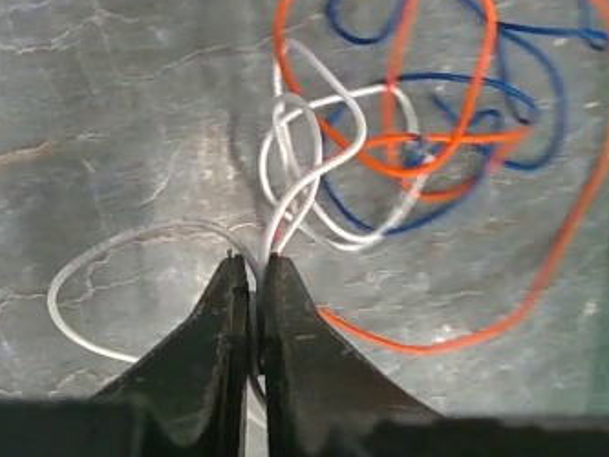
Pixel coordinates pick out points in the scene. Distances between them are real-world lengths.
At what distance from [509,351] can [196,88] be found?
0.466 ft

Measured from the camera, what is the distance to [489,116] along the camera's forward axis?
23.3 cm

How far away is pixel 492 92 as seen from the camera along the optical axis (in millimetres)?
232

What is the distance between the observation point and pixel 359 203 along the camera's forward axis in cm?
22.0

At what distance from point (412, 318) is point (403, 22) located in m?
0.09

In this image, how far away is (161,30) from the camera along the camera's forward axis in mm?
187

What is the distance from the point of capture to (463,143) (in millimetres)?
231

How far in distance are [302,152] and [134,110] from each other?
0.165 ft

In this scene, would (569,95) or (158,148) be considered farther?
(569,95)

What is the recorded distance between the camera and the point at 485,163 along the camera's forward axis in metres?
0.24

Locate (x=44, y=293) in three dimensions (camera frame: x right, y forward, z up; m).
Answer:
(-0.069, 0.188, -0.017)

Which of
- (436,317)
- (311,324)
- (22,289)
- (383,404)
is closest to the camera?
(383,404)

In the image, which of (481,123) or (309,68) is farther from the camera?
(481,123)

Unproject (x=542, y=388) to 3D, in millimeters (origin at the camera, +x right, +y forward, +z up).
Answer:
(84, 263, -57)

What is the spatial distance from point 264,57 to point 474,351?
123 mm

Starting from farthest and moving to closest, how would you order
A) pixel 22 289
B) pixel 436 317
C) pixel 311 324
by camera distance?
pixel 436 317, pixel 22 289, pixel 311 324

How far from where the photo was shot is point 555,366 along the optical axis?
0.866ft

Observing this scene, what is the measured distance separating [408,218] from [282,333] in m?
0.13

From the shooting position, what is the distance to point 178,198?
0.649ft

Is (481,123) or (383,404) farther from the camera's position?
(481,123)

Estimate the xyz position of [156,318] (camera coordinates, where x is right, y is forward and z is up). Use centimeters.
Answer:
(-4.2, 20.2, -2.5)

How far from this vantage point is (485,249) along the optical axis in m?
0.24

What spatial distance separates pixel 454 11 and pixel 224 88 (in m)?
0.08
